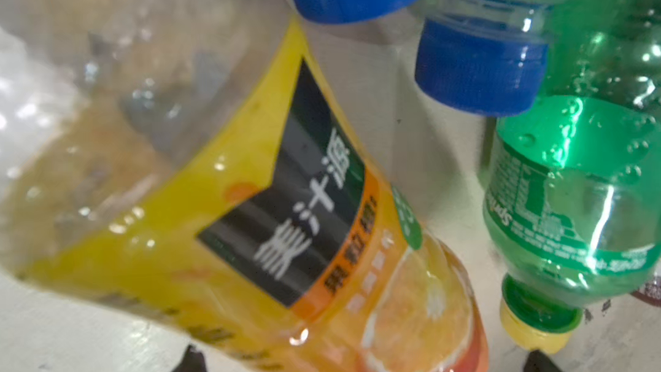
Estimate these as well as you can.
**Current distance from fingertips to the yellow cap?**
About 97 mm.

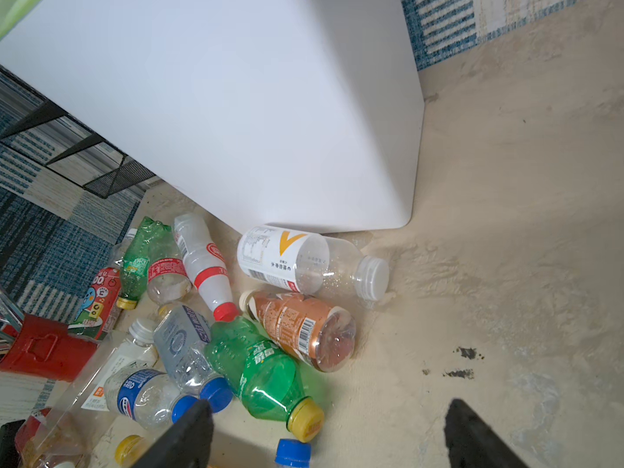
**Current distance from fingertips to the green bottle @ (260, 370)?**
About 204 mm.

